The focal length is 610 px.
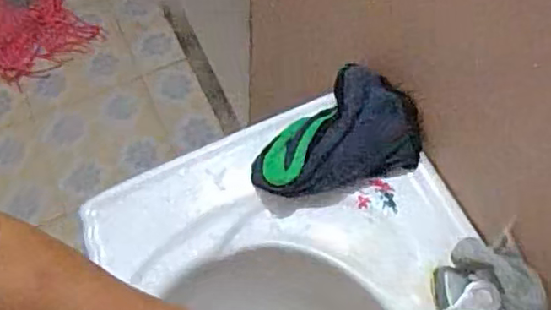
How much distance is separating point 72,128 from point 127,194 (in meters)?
1.019

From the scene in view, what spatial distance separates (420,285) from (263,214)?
0.159 metres

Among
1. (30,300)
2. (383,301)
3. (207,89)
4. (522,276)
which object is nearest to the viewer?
(30,300)

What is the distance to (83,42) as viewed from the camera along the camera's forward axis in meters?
1.619

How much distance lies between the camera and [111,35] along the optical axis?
5.380 ft

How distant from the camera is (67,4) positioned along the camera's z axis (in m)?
1.648

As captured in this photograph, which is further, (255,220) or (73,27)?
(73,27)

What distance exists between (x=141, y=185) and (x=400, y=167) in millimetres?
257

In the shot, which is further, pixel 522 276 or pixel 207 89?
pixel 207 89

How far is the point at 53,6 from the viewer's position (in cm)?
163.2

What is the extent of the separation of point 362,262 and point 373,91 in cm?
16.7

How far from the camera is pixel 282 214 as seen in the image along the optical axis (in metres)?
0.604

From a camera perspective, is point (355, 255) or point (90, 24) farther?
point (90, 24)

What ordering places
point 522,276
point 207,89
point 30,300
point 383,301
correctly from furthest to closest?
point 207,89
point 383,301
point 522,276
point 30,300

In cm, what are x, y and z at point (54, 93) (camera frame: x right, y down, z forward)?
(-57.8, -16.2, 156.8)

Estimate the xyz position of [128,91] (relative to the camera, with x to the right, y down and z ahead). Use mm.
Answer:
(-389, -168, 1604)

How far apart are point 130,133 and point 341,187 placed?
1050 mm

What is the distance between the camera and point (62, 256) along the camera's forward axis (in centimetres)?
45.1

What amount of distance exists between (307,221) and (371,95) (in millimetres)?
139

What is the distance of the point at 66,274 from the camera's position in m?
0.447

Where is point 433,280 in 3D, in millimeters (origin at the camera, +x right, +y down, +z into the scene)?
(142, 114, 571)

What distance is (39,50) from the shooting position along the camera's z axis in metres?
1.596

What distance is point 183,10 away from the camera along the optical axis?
1.742 metres
